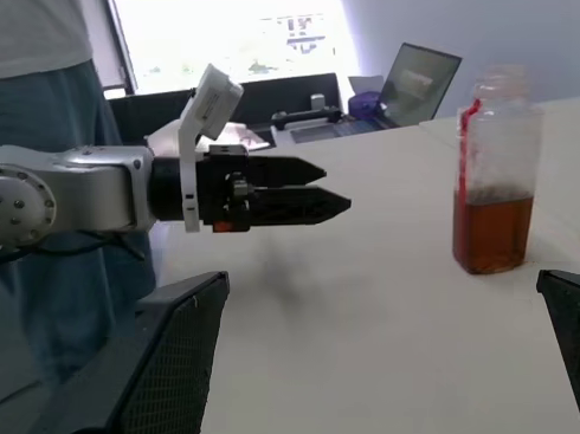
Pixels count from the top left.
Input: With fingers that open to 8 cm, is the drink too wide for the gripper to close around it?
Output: no
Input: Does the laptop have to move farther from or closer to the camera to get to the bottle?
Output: closer
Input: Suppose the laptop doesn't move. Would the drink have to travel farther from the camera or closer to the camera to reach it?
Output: farther
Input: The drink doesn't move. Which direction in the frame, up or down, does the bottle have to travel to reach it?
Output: down
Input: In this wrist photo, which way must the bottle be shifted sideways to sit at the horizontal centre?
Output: left
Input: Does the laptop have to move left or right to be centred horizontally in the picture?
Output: left
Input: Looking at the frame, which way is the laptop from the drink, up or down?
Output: up
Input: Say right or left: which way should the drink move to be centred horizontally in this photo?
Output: left
